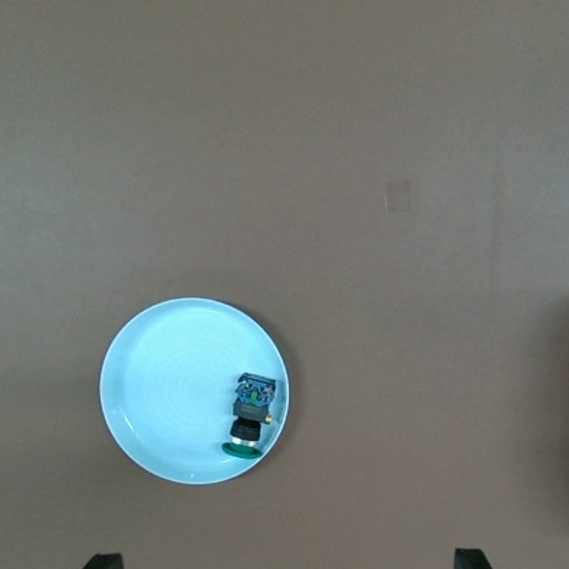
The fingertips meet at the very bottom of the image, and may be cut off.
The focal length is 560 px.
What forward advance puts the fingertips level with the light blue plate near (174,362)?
Approximately 39.3 cm.
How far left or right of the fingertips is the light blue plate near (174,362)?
Left: 14.3 cm.
